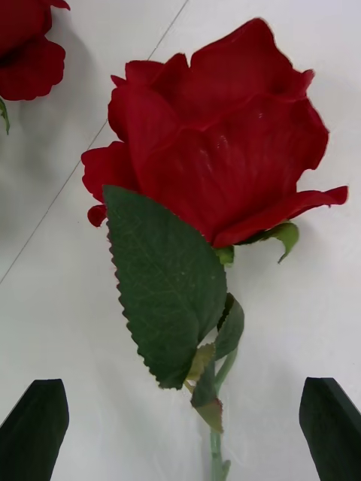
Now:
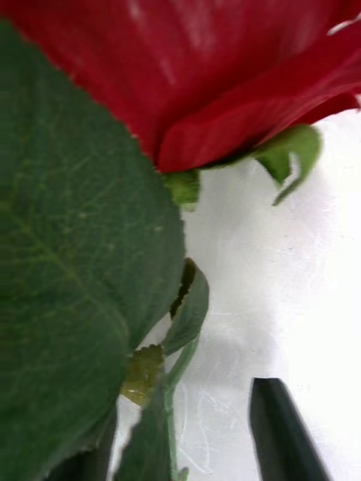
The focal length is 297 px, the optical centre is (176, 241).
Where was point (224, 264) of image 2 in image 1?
[254, 298]
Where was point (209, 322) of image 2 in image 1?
[244, 339]
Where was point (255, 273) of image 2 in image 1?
[276, 304]
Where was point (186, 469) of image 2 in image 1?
[228, 460]
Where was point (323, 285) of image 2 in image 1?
[327, 315]
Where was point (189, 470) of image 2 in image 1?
[231, 461]
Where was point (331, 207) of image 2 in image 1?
[328, 259]
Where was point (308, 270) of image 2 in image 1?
[315, 303]
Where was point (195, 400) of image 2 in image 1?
[235, 400]
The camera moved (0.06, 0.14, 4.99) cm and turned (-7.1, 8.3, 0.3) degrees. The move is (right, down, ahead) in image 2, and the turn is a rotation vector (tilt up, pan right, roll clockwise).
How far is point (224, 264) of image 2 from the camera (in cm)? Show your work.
Match in image 1: (254, 298)
Lens distortion: small
Corrected for the turn = (254, 298) rotated by (7.1, -8.3, -0.3) degrees = (209, 259)
Disparity in x = 209 - 224 = -15 px
Pixels from centre = 209 - 176 = 33 px
Depth = (focal length * move right - pixels from centre * move ahead) / disparity = (297 * 0.06 - 33 * 4.99) / (-15) = (17.82 - 164.67) / (-15) = -146.85 / (-15) = 9.8 cm
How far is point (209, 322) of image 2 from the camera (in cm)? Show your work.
Match in image 1: (244, 339)
Lens distortion: small
Corrected for the turn = (244, 339) rotated by (7.1, -8.3, -0.3) degrees = (199, 298)
Disparity in y = 298 - 322 = -24 px
Pixels from centre = 298 - 241 = 57 px
Depth = (focal length * move down - pixels from centre * move ahead) / disparity = (297 * 0.14 - 57 * 4.99) / (-24) = (41.58 - 284.43) / (-24) = -242.85 / (-24) = 10.1 cm
